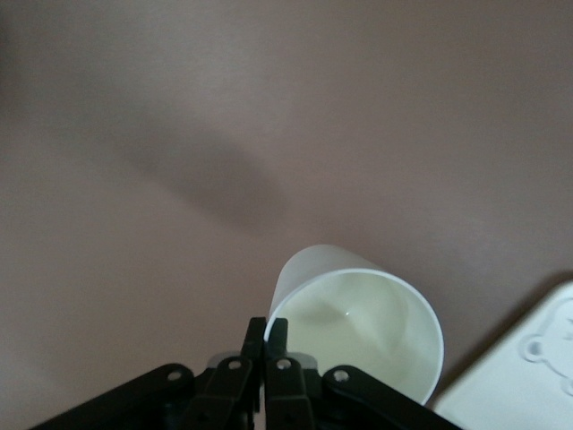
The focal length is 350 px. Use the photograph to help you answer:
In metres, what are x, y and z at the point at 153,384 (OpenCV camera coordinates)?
(-0.041, 0.050, 0.105)

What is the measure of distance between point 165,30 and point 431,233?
1.044 feet

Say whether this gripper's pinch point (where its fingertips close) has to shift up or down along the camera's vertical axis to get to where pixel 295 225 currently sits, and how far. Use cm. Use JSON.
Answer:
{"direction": "up", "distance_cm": 5.6}

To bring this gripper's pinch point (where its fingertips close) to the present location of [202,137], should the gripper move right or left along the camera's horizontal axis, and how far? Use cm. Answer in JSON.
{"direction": "left", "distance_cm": 7.4}

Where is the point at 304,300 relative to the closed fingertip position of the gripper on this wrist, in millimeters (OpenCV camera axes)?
(21, -8, 65)

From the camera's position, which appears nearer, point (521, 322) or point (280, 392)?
point (280, 392)

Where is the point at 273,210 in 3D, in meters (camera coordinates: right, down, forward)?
(-0.016, -0.008, 0.346)

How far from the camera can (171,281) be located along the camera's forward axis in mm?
368

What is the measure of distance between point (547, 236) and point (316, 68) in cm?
27.4

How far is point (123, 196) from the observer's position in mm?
354

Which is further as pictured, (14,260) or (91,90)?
(14,260)

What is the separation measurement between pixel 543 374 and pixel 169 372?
1.327 feet

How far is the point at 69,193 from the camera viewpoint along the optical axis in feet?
1.171

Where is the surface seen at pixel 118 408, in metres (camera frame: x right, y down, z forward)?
(-0.046, 0.052, 0.094)

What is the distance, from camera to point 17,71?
0.336m

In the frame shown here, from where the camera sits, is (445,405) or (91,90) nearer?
(91,90)

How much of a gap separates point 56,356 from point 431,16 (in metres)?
0.526

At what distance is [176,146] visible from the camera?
0.340 metres

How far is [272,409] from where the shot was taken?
3.46 inches

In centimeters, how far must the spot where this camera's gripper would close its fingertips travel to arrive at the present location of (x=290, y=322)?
6.0

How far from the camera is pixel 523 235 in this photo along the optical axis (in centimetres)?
33.5

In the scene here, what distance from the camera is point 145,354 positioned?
0.387 m

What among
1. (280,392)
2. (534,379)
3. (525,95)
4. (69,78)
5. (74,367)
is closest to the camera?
(280,392)

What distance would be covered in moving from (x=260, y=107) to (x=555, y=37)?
0.870ft

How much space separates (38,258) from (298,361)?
1.224 ft

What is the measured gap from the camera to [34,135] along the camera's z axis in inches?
13.68

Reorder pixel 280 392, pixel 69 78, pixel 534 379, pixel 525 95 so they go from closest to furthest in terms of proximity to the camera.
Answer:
pixel 280 392, pixel 525 95, pixel 69 78, pixel 534 379
